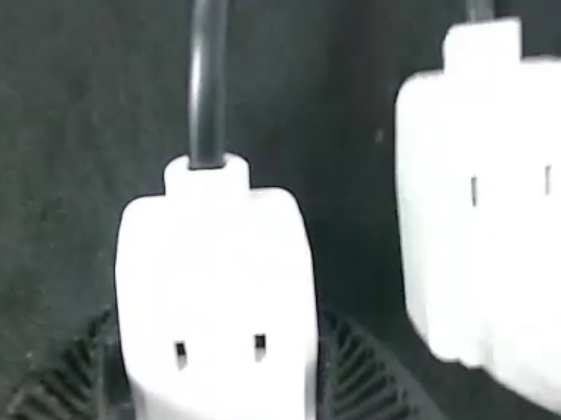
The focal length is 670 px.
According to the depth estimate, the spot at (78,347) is 110 mm from the camera.
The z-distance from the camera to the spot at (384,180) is 130 mm.
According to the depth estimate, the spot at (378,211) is 132 mm from the camera.
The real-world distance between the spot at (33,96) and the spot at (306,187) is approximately 56 mm.
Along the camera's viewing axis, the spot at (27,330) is 141 mm out.
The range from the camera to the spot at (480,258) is 114 mm.
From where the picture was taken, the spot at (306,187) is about 131 mm away.
